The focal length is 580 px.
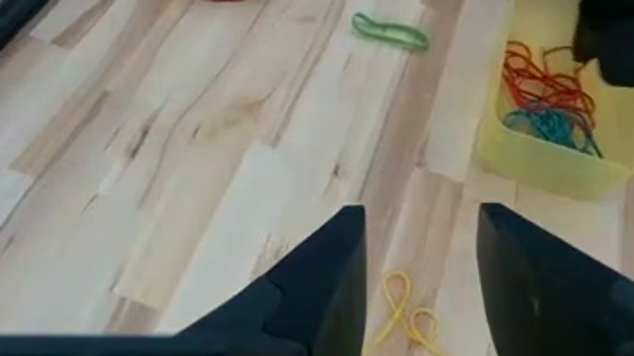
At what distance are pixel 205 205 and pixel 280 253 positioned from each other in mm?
68

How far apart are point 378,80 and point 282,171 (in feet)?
0.429

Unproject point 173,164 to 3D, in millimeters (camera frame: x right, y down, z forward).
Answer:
(-111, -11, 464)

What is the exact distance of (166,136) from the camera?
1.565ft

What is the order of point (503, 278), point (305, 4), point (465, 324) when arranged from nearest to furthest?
point (503, 278) → point (465, 324) → point (305, 4)

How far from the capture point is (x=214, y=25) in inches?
21.29

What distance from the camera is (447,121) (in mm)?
507

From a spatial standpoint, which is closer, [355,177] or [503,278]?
[503,278]

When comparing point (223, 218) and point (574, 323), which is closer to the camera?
point (574, 323)

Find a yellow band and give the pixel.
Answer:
(412, 335)

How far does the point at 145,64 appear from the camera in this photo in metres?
0.511

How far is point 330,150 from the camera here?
0.482 meters

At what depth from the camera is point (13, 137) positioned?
18.29 inches

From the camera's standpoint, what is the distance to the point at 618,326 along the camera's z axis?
0.201 feet

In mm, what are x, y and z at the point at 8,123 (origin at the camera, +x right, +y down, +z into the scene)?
(-239, -43, 470)

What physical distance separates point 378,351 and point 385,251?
0.242ft

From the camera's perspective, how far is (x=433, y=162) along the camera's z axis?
0.484 meters

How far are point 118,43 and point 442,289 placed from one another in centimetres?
34.8
